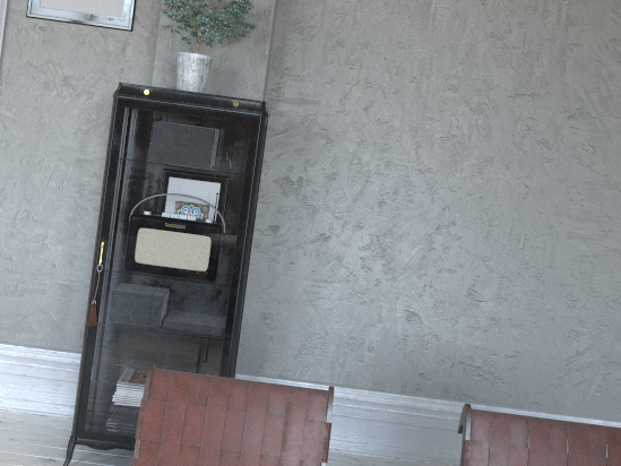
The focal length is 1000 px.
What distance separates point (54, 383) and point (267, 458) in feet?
6.63

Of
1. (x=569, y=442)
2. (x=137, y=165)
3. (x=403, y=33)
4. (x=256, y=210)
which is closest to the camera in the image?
(x=569, y=442)

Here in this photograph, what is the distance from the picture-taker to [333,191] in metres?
4.35

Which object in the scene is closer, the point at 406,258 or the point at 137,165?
the point at 137,165

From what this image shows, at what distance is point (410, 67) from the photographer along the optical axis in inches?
169

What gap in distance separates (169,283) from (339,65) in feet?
4.07

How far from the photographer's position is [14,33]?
4254mm

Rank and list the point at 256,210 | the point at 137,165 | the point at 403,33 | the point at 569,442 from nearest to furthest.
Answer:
the point at 569,442, the point at 137,165, the point at 256,210, the point at 403,33

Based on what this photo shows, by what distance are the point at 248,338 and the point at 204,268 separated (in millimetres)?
750

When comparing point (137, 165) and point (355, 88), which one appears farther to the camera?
point (355, 88)

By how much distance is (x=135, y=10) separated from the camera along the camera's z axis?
167 inches

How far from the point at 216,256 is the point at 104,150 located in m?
0.90

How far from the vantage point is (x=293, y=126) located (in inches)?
170

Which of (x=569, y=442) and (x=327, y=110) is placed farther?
(x=327, y=110)

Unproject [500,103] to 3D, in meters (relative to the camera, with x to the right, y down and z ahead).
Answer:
(0.82, -0.56, 4.32)

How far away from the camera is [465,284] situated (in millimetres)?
4408

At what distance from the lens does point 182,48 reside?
13.4 ft

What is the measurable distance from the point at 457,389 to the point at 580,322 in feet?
2.01

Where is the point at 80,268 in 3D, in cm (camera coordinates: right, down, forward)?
(-100, 15, 437)

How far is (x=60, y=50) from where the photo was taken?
4.27m

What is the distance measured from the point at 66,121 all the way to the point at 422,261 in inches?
65.4

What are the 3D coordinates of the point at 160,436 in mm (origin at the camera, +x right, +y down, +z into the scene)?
(-391, 525, 2654)

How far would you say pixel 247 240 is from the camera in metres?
3.75
